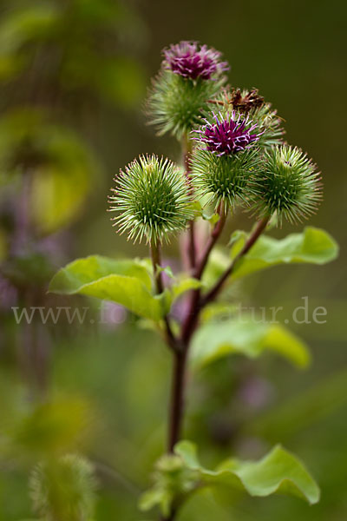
Input: Estimate, in the real 3D scene, the distance from the reddish plant stem @ [235, 260] to the burdock flower @ [225, 159]. Reply in plain English.
Output: Going straight from the reddish plant stem @ [235, 260] to the burdock flower @ [225, 159] covers 4.8 cm.
Input: Camera distance of the green leaf @ [256, 474]? Reply in plain English.
Output: Relative to the camera, the green leaf @ [256, 474] sits at a depth of 33.2 cm.
Input: Pick the farther one: point [1, 286] or the burdock flower @ [225, 159]. Reply in plain English.
Output: Between point [1, 286] and the burdock flower @ [225, 159], the one lying at greater depth is point [1, 286].
